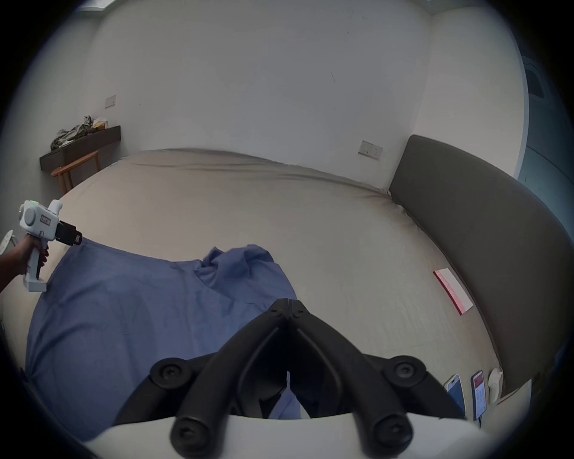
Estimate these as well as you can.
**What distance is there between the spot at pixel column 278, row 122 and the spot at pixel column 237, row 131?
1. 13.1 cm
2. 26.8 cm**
2. 26.8 cm

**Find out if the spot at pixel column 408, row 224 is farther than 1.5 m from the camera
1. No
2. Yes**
1. No

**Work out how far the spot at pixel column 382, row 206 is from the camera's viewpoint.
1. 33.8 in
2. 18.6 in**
1. 33.8 in

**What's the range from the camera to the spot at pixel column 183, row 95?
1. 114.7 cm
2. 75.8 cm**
2. 75.8 cm

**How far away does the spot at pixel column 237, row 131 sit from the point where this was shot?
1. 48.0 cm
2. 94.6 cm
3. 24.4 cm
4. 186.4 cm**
2. 94.6 cm

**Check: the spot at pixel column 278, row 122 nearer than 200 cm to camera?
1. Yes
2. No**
1. Yes

